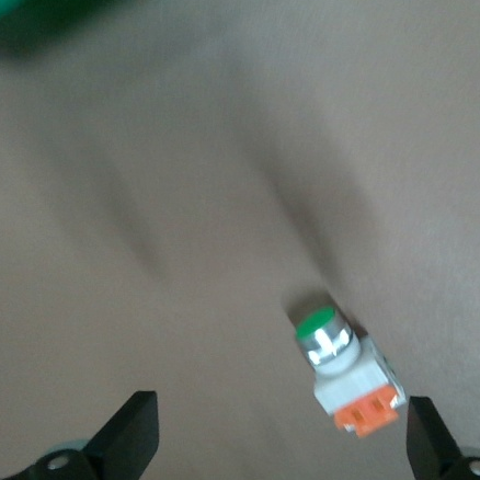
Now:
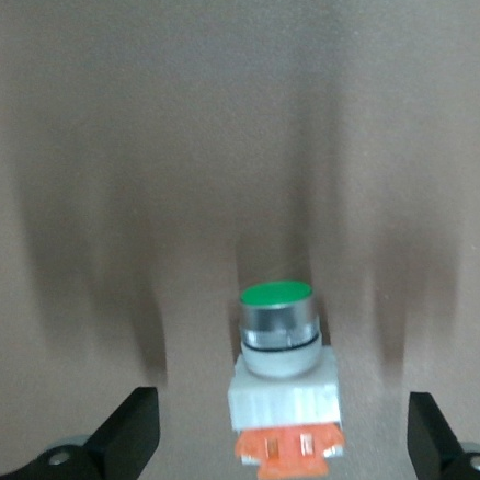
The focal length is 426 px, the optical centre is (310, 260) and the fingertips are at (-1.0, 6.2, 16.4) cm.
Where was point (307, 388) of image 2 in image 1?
[359, 371]
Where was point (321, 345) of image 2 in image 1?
[358, 339]
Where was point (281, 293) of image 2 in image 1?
[317, 320]
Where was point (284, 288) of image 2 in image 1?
[318, 316]
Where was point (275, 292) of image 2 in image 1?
[314, 321]
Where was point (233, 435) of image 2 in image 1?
[331, 417]
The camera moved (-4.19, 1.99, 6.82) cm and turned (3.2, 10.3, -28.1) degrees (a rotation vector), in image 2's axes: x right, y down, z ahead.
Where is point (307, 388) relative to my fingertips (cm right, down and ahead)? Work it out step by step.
Same point in image 1: (359, 371)
Lens distortion: small
Corrected for the turn = (359, 371) rotated by (-3.2, -10.3, 28.1) degrees = (220, 388)
Parallax in x = 220 - 307 = -87 px
Pixels from centre = 220 - 310 = -90 px
Depth = (focal length * move right - pixels from centre * move ahead) / parallax = (426 * (-4.19) - (-90) * 6.82) / (-87) = (-1784.94 - (-613.8)) / (-87) = -1171.14 / (-87) = 13.5 cm
Right of the camera = (x - centre x) * depth / focal length = (307 - 310) * 13.5 / 426 = -0.1 cm
Down from the camera = (y - centre y) * depth / focal length = (388 - 260) * 13.5 / 426 = 4.1 cm
Offset = (right, down, depth) - fingertips = (-0.1, 4.1, 13.5) - (-1.0, 6.2, 16.4) = (0.9, -2.1, -2.9) cm
If I closed now, would that point be between the fingertips? no
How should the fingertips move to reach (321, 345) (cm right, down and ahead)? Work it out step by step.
Same point in image 1: (358, 339)
Lens distortion: small
Corrected for the turn = (358, 339) rotated by (-3.2, -10.3, 28.1) degrees = (235, 358)
Parallax in x = 235 - 321 = -86 px
Pixels from centre = 235 - 310 = -75 px
Depth = (focal length * move right - pixels from centre * move ahead) / parallax = (426 * (-4.19) - (-75) * 6.82) / (-86) = (-1784.94 - (-511.5)) / (-86) = -1273.44 / (-86) = 14.8 cm
Right of the camera = (x - centre x) * depth / focal length = (321 - 310) * 14.8 / 426 = 0.4 cm
Down from the camera = (y - centre y) * depth / focal length = (345 - 260) * 14.8 / 426 = 3.0 cm
Offset = (right, down, depth) - fingertips = (0.4, 3.0, 14.8) - (-1.0, 6.2, 16.4) = (1.4, -3.2, -1.6) cm
If I closed now, would that point be between the fingertips? no
